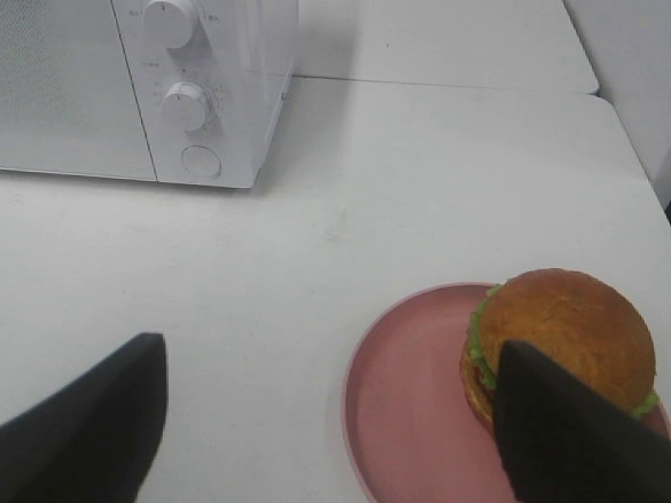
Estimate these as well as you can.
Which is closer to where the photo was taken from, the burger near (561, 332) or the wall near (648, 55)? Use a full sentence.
Measured from the camera, the closer of the burger near (561, 332) and the wall near (648, 55) is the burger.
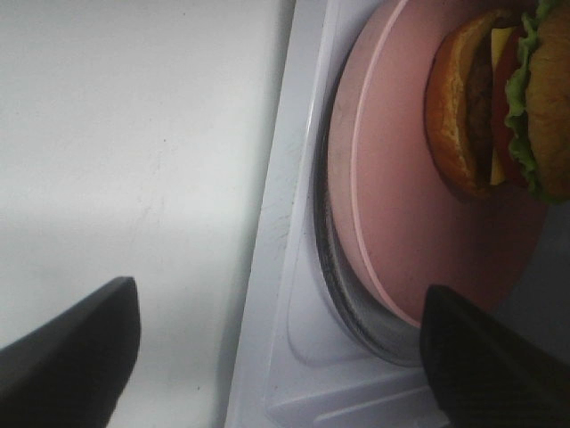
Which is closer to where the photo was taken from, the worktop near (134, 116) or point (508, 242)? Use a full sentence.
Measured from the camera, the closer of the worktop near (134, 116) and point (508, 242) is the worktop near (134, 116).
